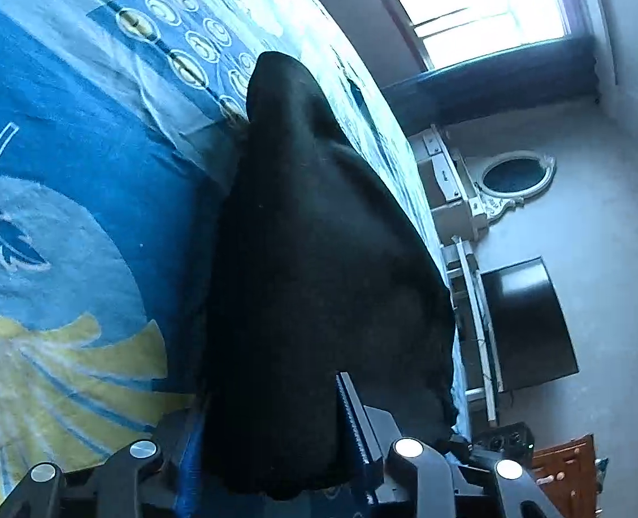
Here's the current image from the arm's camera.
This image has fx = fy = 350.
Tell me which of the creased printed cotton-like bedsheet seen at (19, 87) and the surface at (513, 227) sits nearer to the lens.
the creased printed cotton-like bedsheet seen at (19, 87)
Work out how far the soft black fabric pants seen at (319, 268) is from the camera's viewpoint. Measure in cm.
roughly 13.8 cm
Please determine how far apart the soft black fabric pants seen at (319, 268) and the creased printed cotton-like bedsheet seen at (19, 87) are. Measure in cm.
roughly 14.4 cm
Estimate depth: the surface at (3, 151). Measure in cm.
roughly 7.5 cm
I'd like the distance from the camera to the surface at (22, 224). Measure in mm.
roughly 79 mm
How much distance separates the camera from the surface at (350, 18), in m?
roughly 2.480 m
